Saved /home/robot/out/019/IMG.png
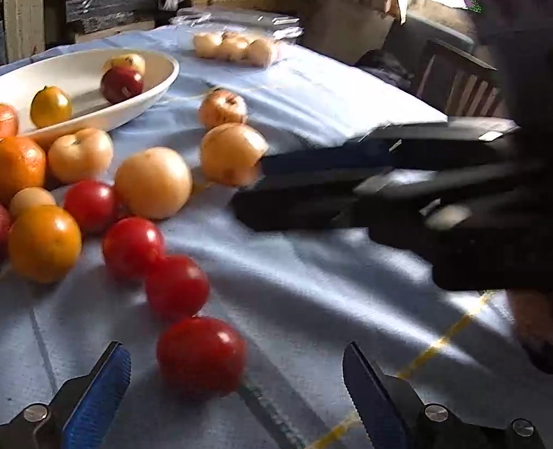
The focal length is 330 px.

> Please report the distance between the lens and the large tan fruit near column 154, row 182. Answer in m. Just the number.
0.165
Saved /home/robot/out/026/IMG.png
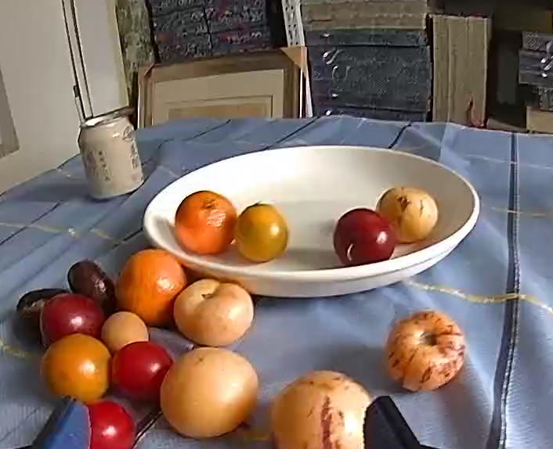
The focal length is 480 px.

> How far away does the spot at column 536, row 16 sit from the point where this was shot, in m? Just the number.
1.151
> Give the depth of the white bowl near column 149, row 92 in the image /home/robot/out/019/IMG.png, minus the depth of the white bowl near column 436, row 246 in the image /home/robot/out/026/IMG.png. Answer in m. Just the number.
-0.044
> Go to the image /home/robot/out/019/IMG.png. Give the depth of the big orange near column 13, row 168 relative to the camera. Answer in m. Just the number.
0.147
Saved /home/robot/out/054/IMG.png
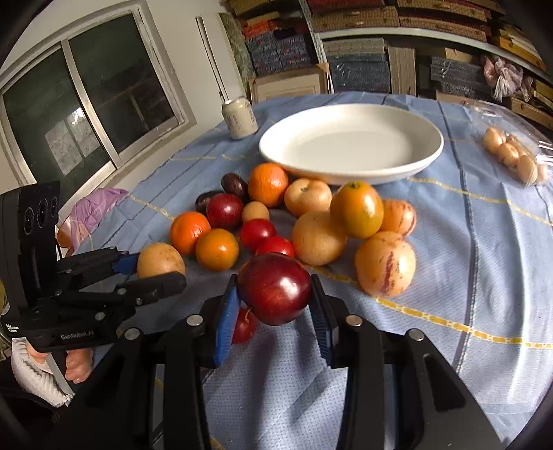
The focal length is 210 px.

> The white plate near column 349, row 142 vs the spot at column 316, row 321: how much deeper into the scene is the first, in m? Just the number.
0.192
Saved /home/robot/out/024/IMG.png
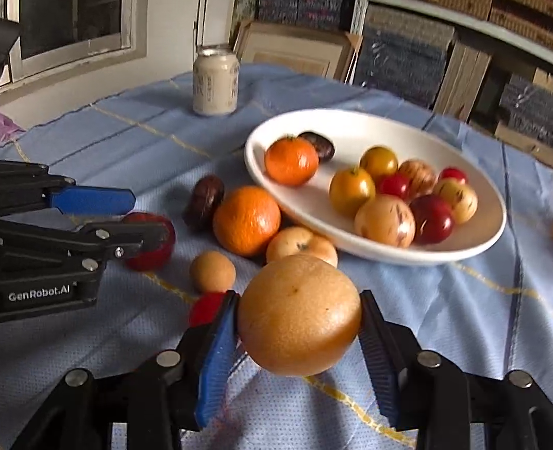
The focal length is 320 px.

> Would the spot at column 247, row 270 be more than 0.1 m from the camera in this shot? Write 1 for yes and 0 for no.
1
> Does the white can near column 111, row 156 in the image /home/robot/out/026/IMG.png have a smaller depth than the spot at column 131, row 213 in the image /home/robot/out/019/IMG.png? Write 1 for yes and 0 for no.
0
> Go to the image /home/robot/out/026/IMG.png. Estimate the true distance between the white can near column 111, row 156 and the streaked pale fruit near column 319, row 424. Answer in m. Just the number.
0.412
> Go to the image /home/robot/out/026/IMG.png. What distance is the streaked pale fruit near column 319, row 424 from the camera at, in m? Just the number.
0.174
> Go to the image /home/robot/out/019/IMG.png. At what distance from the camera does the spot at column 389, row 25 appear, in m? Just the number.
1.286
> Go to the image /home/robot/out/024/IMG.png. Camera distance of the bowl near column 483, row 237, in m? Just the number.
0.216
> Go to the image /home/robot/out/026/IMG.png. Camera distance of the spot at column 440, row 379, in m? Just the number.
0.208
